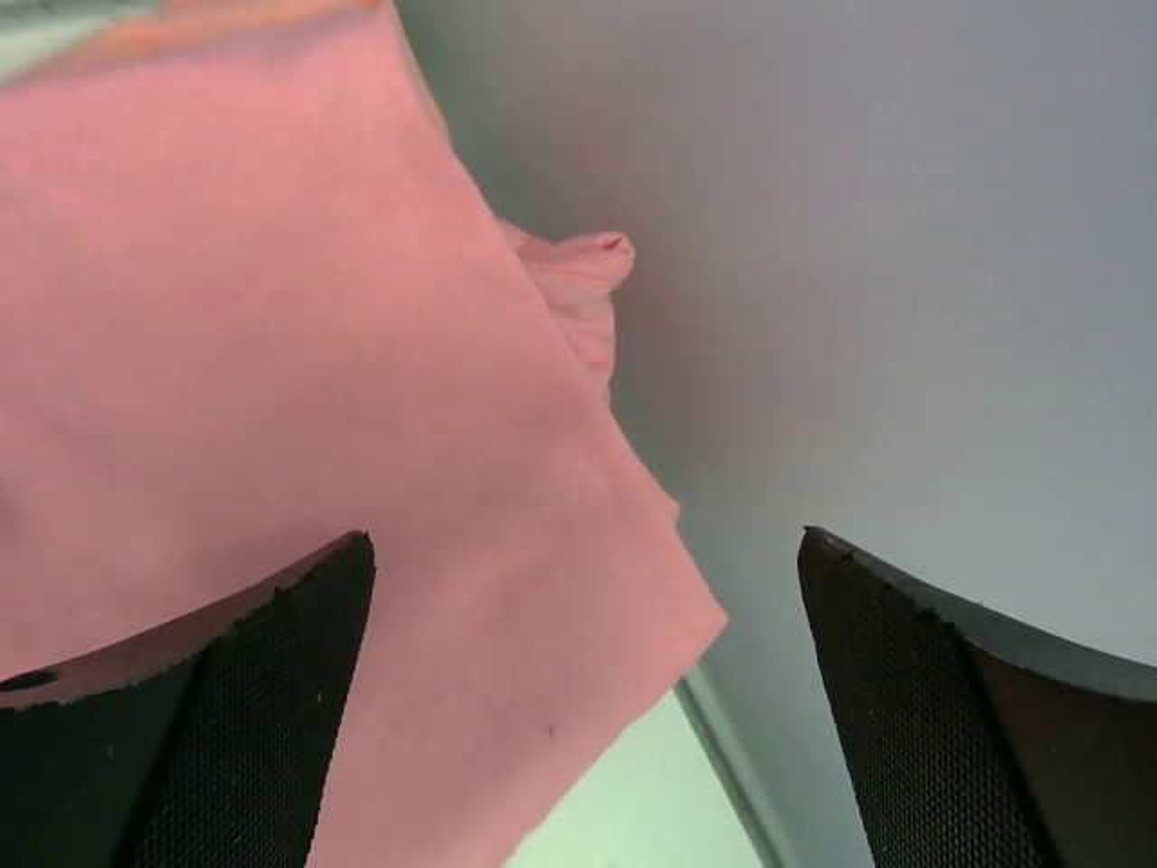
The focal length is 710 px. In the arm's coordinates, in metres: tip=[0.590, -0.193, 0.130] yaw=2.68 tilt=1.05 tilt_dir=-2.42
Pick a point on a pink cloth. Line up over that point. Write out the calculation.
Pink cloth: at (279, 335)
Where the gripper would land: (441, 515)
Gap right in the picture ≈ -0.049 m
Gap up in the picture ≈ 0.051 m
Picture right, in the arm's axes = (cos(yaw), sin(yaw)) = (cos(2.68), sin(2.68)) = (-0.895, 0.445)
Picture up, in the arm's axes = (-sin(yaw), cos(yaw)) = (-0.445, -0.895)
Move = gap right × picture right + gap up × picture up = -0.049 × (-0.895, 0.445) + 0.051 × (-0.445, -0.895) = (0.021, -0.067) m
Target = tip + move = (0.590, -0.193) + (0.021, -0.067) = (0.611, -0.260) m
Distance to move = √(0.021² + (-0.067)²) = 0.070 m
Lined up already (within 0.02 m)? 0.070 ≥ 0.02, so no
